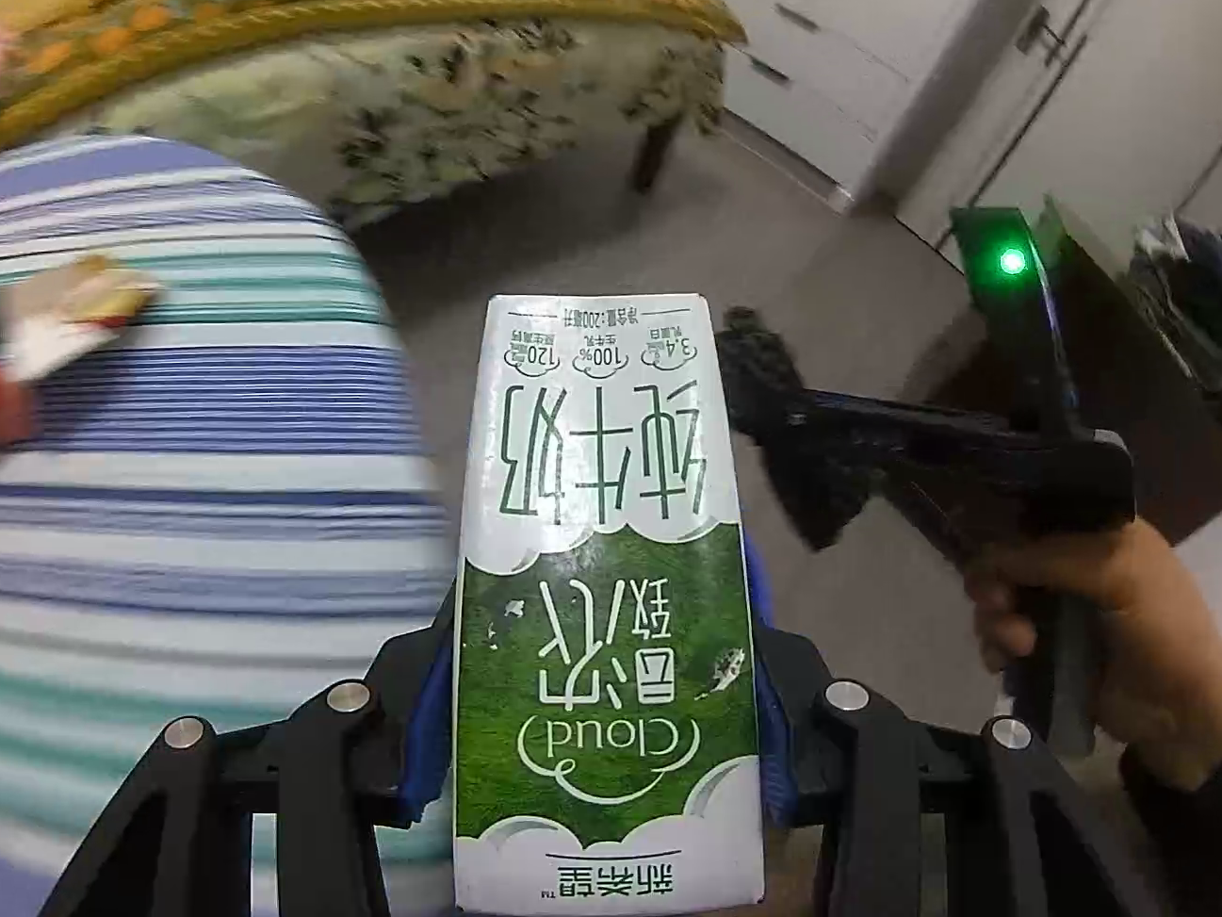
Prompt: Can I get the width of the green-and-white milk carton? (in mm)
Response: 51

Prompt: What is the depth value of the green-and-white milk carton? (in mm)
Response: 93

